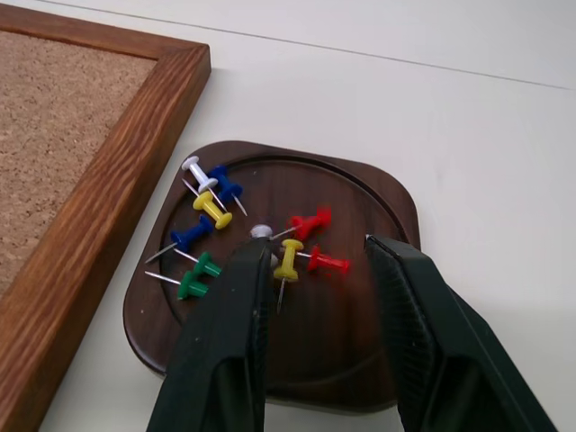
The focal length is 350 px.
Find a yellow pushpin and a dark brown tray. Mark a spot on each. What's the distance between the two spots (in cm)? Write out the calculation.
Yellow pushpin: at (204, 202), depth ≈ 12.3 cm
Dark brown tray: at (327, 359), depth ≈ 10.5 cm
Offset across the image ≈ 6.2 cm
Depth offset = 12.3 - 10.5 = 1.8 cm
Straight-line distance = √(offset across the image² + depth offset²) = √(6.2² + 1.8²) = 6.5 cm
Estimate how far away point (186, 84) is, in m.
0.154
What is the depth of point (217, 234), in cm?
12.3
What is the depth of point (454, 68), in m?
0.223
